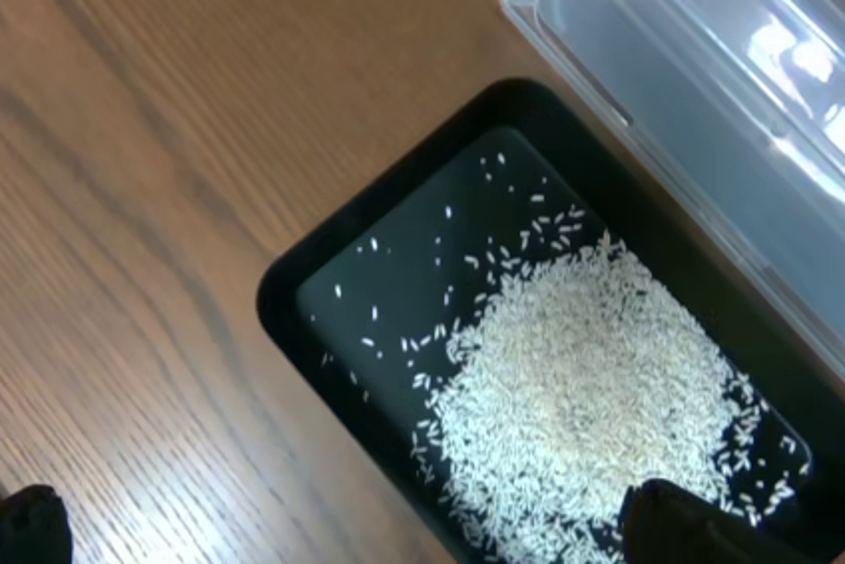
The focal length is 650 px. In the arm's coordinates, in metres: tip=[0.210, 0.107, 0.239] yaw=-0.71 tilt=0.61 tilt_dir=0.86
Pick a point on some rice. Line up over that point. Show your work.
Rice: at (576, 397)
Spot straight below the gripper: (339, 425)
Error right in the image: about 0.124 m
Error up in the image: about 0.015 m
Image right, in the arm's axes = (cos(yaw), sin(yaw)) = (cos(-0.71), sin(-0.71)) = (0.758, -0.652)
Image up, in the arm's axes = (-sin(yaw), cos(yaw)) = (0.652, 0.758)
Move = error right * image right + error up * image up = 0.124 * (0.758, -0.652) + 0.015 * (0.652, 0.758) = (0.104, -0.069) m
New position = tip + move = (0.210, 0.107) + (0.104, -0.069) = (0.314, 0.038) m
Length of the move = sqrt(0.104^2 + (-0.069)^2) = 0.125 m
Already lined up (within 0.02 m)? 0.125 >= 0.02, so no
